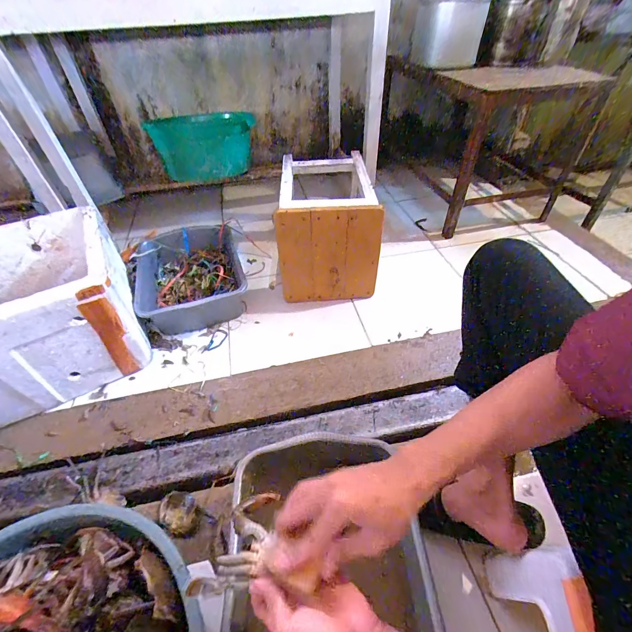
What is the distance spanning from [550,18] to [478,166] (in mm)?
485

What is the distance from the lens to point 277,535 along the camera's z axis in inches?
12.89

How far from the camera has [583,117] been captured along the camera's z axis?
53.09 inches

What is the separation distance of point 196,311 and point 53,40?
3.497 feet

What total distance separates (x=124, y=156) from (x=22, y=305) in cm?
106.5

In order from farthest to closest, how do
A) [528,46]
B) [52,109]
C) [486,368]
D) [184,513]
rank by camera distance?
[52,109]
[528,46]
[184,513]
[486,368]

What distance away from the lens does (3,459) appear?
2.368 ft

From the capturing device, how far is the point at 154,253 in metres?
1.08

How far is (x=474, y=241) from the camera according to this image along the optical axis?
1237mm

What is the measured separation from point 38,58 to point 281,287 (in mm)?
1133

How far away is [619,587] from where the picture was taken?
300 mm

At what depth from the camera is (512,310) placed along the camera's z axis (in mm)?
482

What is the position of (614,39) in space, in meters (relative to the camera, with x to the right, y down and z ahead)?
(1.031, -0.957, 1.141)

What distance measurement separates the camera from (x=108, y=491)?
25.97 inches

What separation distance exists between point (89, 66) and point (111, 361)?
112.6 centimetres

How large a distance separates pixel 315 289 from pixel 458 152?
91.0 centimetres

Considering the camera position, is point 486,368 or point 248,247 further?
point 248,247

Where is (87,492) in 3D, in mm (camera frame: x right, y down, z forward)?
(-460, 354, 664)

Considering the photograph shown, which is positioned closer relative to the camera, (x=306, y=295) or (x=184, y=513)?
(x=184, y=513)

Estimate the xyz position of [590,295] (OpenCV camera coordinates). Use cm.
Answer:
(86.9, -6.5, 104.5)

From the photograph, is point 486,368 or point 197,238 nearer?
point 486,368

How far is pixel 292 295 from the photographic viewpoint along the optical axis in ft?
3.31

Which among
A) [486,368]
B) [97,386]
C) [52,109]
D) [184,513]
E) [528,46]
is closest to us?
[486,368]
